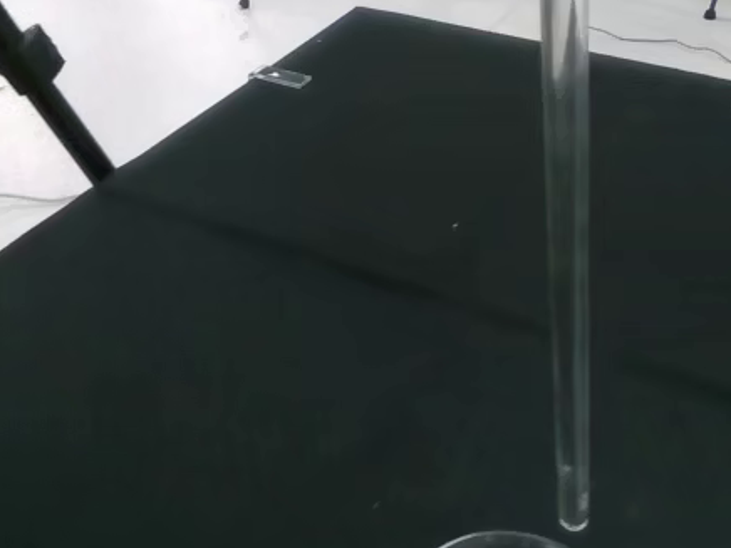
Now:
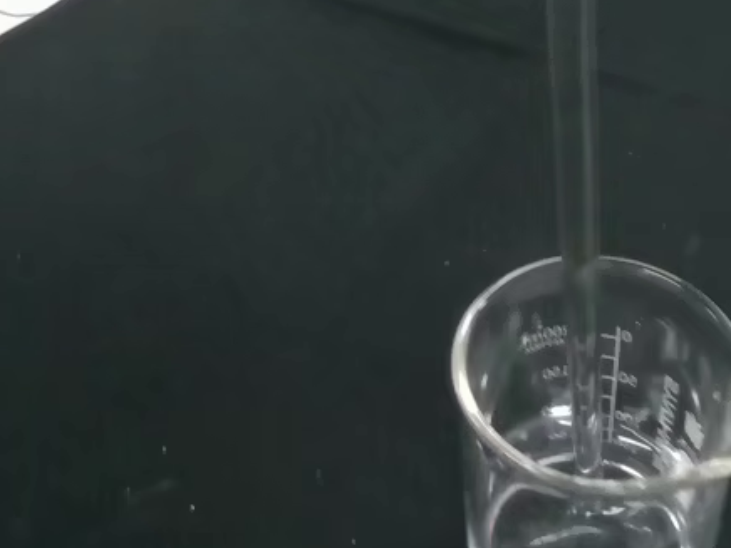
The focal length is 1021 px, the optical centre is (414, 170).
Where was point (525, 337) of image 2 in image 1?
out of view
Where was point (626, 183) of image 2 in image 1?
[531, 425]
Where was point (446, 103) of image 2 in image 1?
[371, 346]
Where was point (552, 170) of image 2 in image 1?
[466, 412]
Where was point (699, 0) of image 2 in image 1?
[589, 246]
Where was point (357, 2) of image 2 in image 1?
[289, 246]
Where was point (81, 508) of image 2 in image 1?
out of view
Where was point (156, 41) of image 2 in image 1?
[103, 286]
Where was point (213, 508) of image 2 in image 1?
out of view
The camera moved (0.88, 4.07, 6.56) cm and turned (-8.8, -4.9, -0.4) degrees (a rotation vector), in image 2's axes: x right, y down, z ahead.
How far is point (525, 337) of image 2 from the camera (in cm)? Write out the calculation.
In image 1: out of view, so can't triangulate
Depth ~ 27.0 cm
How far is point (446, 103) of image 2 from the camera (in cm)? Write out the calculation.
In image 1: (371, 346)
Lens distortion: small
With the camera's turn undone = (371, 346) rotated by (8.8, 4.9, 0.4) degrees = (458, 187)
Shift in y = 187 - 103 = 84 px
Pixels from centre = 187 - 170 = 17 px
Depth = (focal length * move down - pixels from centre * move ahead) / shift = (1021 * 4.07 - 17 * 6.56) / 84 = (4155.47 - 111.52) / 84 = 4043.95 / 84 = 48.1 cm
